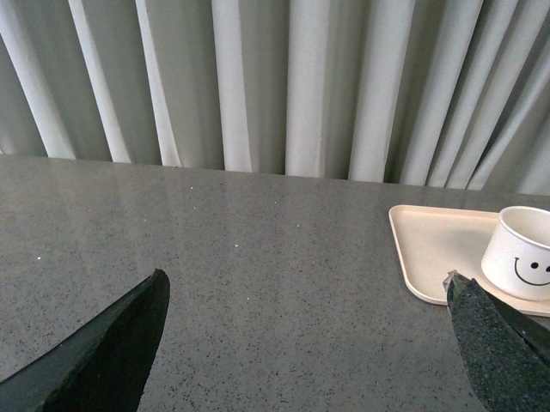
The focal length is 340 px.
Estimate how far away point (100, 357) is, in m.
0.07
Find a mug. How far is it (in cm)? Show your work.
Pixel: (521, 253)
Edges: (515, 206), (515, 296)
Span in pixels = 296 - 206 = 90 px
Physical span ≈ 11.3 cm
Depth = focal length · physical span / span in pixels = 340 · 11.3 / 90 = 42.7 cm
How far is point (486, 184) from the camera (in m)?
0.69
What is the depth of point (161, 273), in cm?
9.7
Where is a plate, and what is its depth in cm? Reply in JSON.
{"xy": [429, 250], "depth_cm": 51.0}
